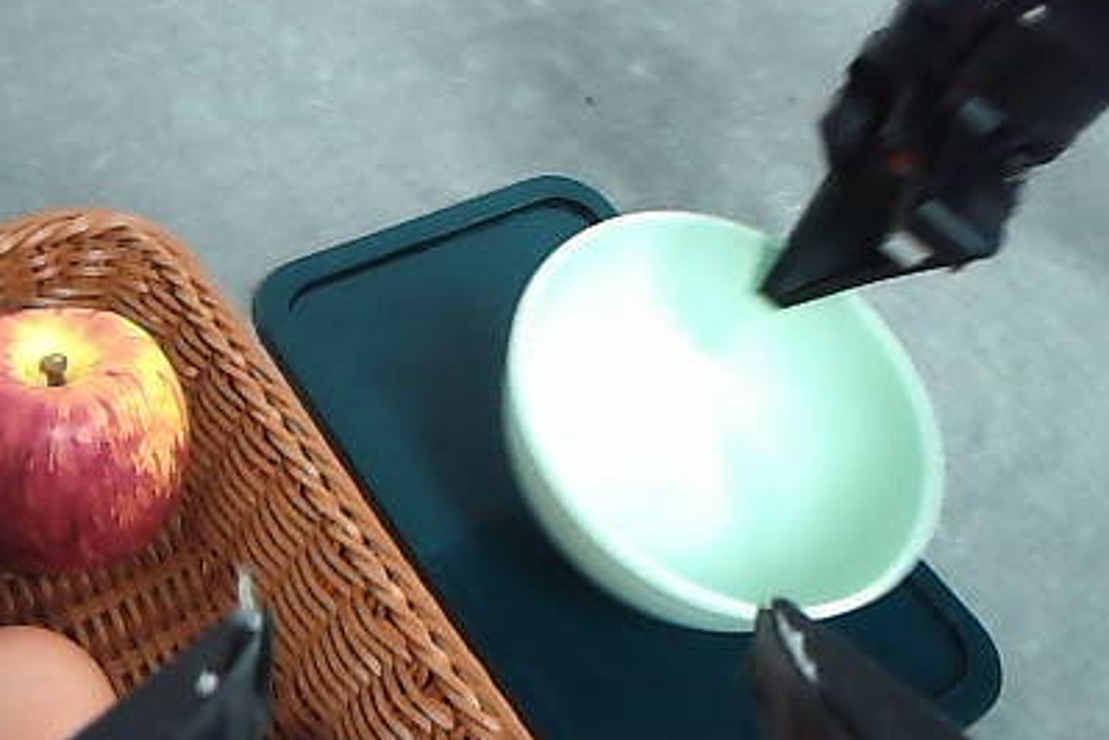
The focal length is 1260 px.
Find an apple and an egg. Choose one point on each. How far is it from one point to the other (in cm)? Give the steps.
Apple: pixel (54, 399), depth ≈ 34.2 cm
Egg: pixel (23, 688), depth ≈ 32.3 cm
Difference in the image plane ≈ 7.3 cm
Depth difference = 34.2 - 32.3 = 1.9 cm
Total distance = √(difference in the image plane² + depth difference²) = √(7.3² + 1.9²) = 7.5 cm
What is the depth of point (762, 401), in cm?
45.4
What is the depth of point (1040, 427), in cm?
52.9
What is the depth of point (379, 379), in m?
0.467
